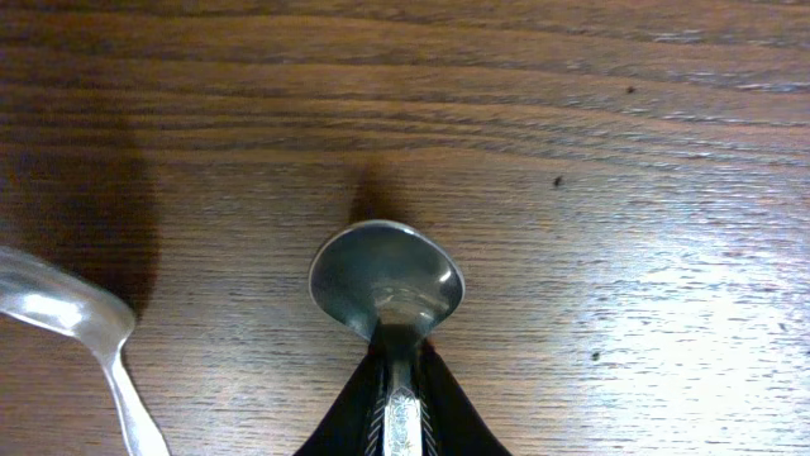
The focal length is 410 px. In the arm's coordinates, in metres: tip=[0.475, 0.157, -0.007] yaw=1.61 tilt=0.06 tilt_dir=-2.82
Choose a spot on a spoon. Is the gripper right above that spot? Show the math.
Spoon: pixel (48, 298)
Going straight down, the gripper lands at: (402, 374)
Offset right in the image ≈ -0.070 m
Offset up in the image ≈ 0.024 m
Image right, in the arm's axes = (cos(yaw), sin(yaw)) = (cos(1.61), sin(1.61)) = (-0.039, 0.999)
Image up, in the arm's axes = (-sin(yaw), cos(yaw)) = (-0.999, -0.039)
Move = offset right × image right + offset up × image up = -0.070 × (-0.039, 0.999) + 0.024 × (-0.999, -0.039) = (-0.021, -0.071) m
New position = tip + move = (0.475, 0.157) + (-0.021, -0.071) = (0.454, 0.086) m
Distance to move = √((-0.021)² + (-0.071)²) = 0.074 m
Lined up (within 0.02 m)? 0.074 ≥ 0.02, so no
